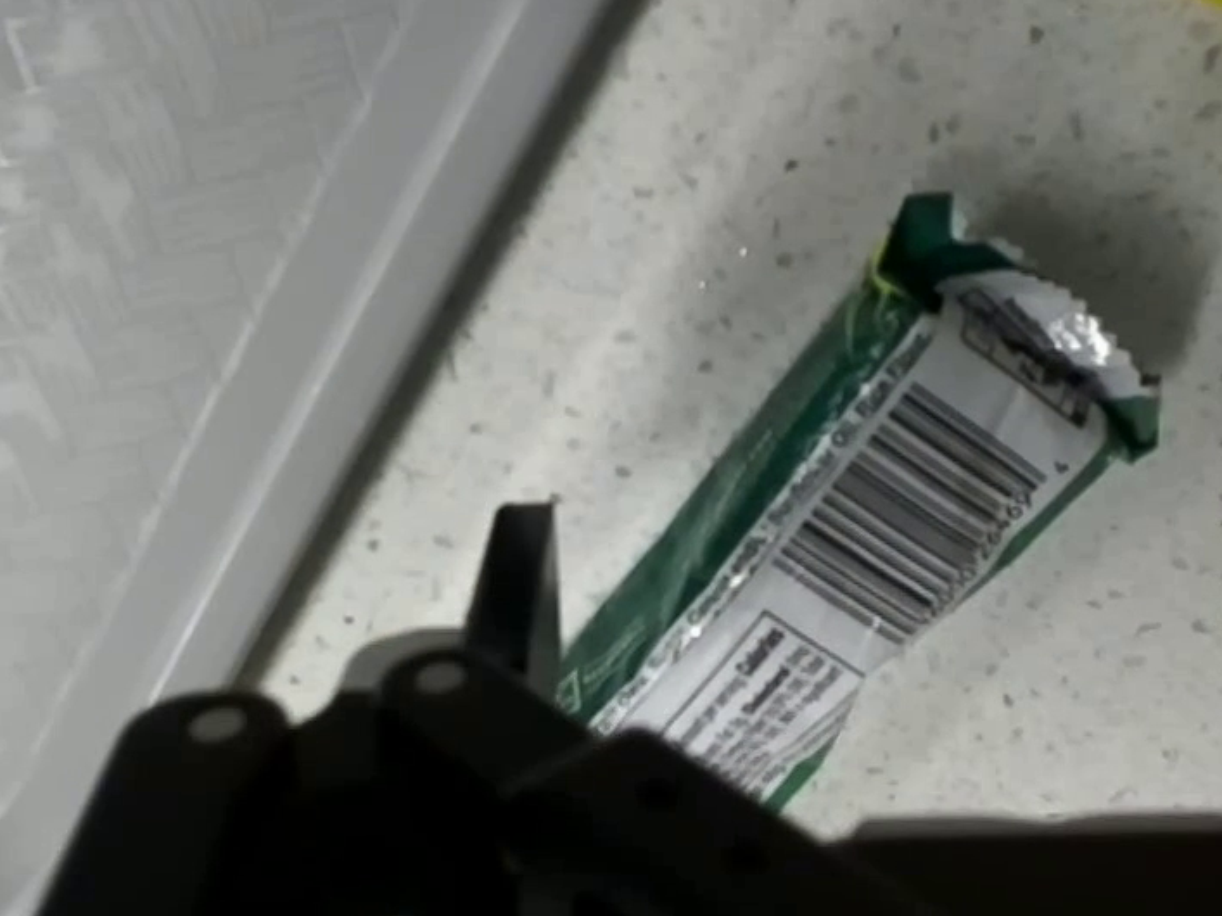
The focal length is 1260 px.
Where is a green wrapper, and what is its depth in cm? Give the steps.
Position in the image: (960, 407)
Opposite edges: (738, 437), (957, 602)
Size in pixels = sqrt((957 - 738)**2 + (602 - 437)**2) = 274 px
Real size ~ 3.9 cm
Distance = focal length * real size / size in pixels = 1260 * 3.9 / 274 = 17.9 cm
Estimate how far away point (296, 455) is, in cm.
17.5
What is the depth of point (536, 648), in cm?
13.0
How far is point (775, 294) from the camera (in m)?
0.186
